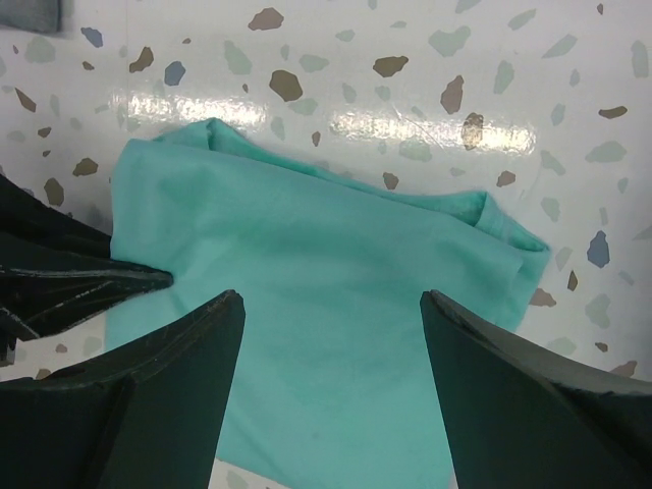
To line the gripper up with the grey cloth at (37, 15), it needs to move 17.4 centimeters left.
The forward offset of the grey cloth at (37, 15) from the gripper's fingertips along the tool axis is 17.4 centimeters.
